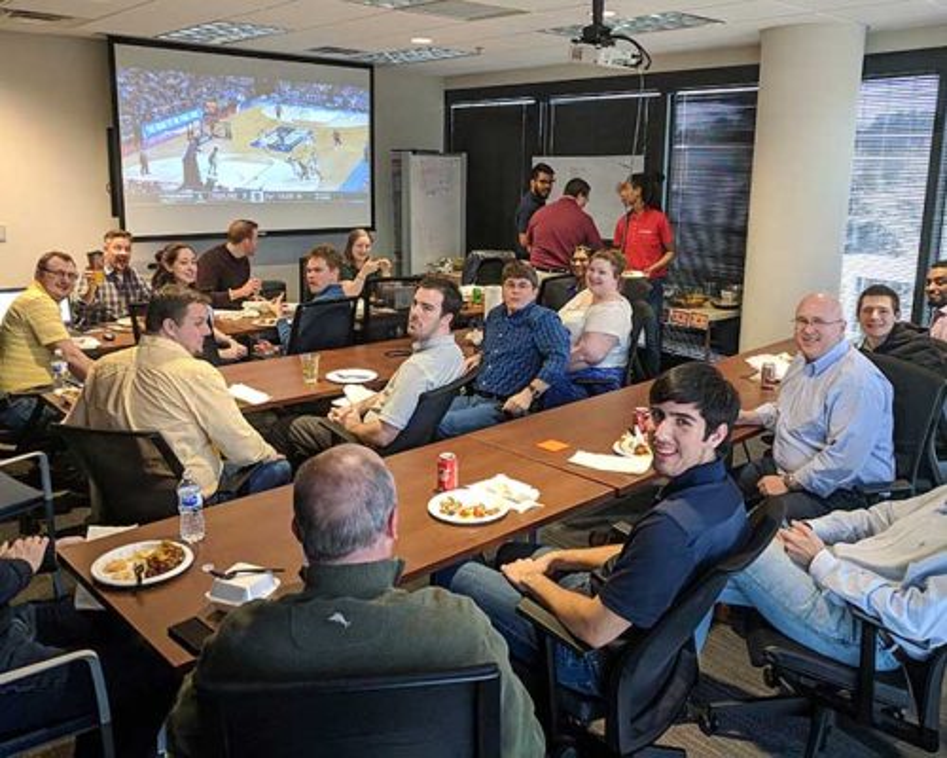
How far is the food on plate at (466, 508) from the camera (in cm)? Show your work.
Edge pixels: (440, 503), (497, 513)
Physical size ≈ 16.7 cm
Apparent size = √((497 - 440)² + (513 - 503)²) = 58 px
Focal length ≈ 850 px
Distance from the camera = focal length × physical size / apparent size = 850 × 16.7 / 58 = 244.7 cm
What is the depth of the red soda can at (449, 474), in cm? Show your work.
Edge pixels: (448, 451), (448, 491)
Physical size ≈ 12.0 cm
Apparent size = 491 - 451 = 40 px
Distance from the camera = focal length × physical size / apparent size = 850 × 12.0 / 40 = 255.0 cm
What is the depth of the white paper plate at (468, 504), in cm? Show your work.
Edge pixels: (426, 507), (511, 507)
Physical size ≈ 24.3 cm
Apparent size = 511 - 426 = 85 px
Distance from the camera = focal length × physical size / apparent size = 850 × 24.3 / 85 = 243.0 cm
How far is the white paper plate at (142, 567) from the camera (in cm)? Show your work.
Edge pixels: (90, 575), (193, 553)
Physical size ≈ 25.2 cm
Apparent size = √((193 - 90)² + (575 - 553)²) = 105 px
Distance from the camera = focal length × physical size / apparent size = 850 × 25.2 / 105 = 204.0 cm
